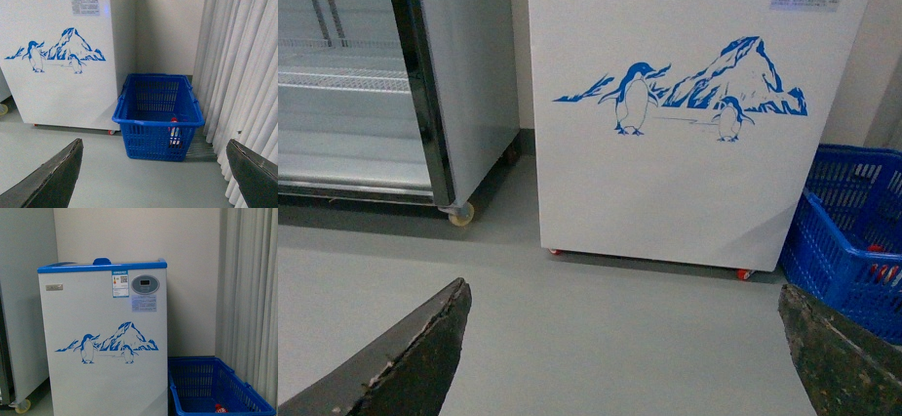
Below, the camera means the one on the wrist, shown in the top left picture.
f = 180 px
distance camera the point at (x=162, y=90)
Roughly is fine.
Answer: 104 centimetres
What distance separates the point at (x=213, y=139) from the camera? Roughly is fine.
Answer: 82 centimetres
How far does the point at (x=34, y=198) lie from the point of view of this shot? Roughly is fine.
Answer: 6 centimetres
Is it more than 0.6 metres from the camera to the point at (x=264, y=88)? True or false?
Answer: false
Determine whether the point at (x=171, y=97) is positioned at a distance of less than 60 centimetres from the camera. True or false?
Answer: false
